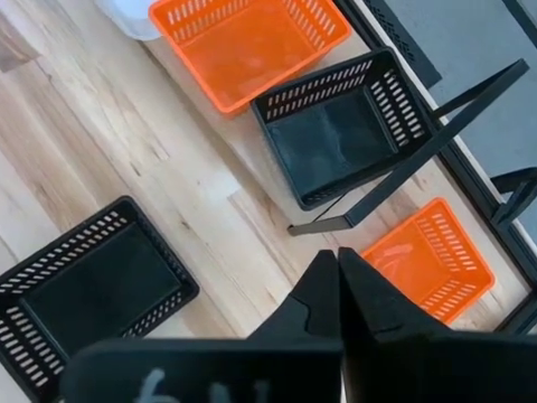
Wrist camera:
**Check whether the width of the black basket at (344, 121) is under 8 cm. Return a boolean.**
false

**Any idea how far the orange basket at (423, 256) is from the black basket at (344, 121) (centimeters)? Round it.**
19

**From where this photo was taken, how far away is the black basket at (344, 121) (centimeters)? Round it.**
39

**What's the depth to the orange basket at (423, 256) (centimeters)? Round it.**
44

